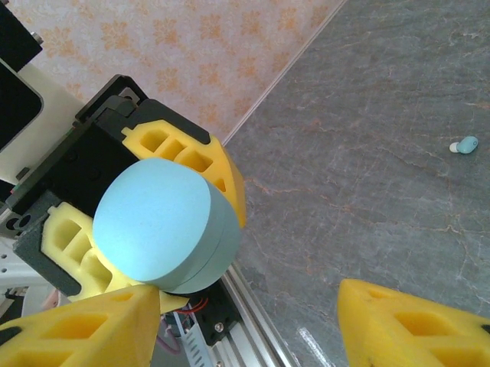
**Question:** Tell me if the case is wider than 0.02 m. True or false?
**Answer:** true

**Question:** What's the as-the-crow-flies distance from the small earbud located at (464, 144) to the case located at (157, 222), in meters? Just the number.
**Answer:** 0.382

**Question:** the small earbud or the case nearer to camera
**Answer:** case

